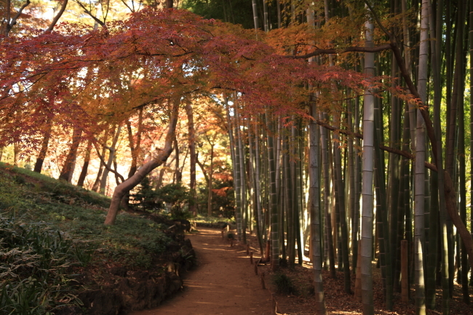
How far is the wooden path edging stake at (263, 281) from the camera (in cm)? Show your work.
Endpoints: (262, 272), (263, 289)
Physical size: about 24.6 cm
Apparent size = sqrt((263 - 262)^2 + (289 - 272)^2) = 17 px
Focal length: about 390 px
Depth = focal length * physical size / apparent size = 390 * 24.6 / 17 = 564.4 cm
